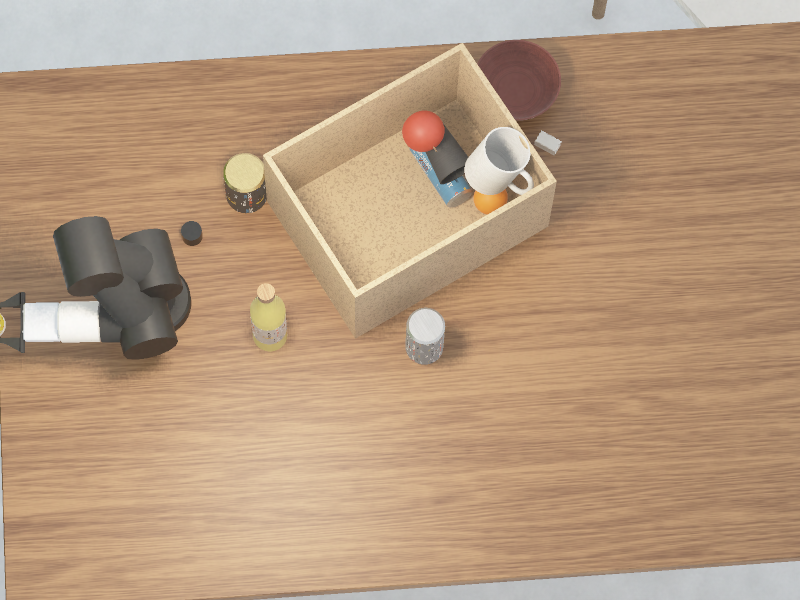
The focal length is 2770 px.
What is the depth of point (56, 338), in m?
4.663
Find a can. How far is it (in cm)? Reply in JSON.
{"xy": [245, 183], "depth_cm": 479.6}
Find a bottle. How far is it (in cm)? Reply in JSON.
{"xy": [268, 319], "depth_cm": 466.8}
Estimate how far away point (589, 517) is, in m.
4.725
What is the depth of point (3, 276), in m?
4.851
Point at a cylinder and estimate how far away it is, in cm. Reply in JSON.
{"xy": [191, 233], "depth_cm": 485.1}
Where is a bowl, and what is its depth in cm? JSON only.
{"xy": [522, 77], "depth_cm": 498.3}
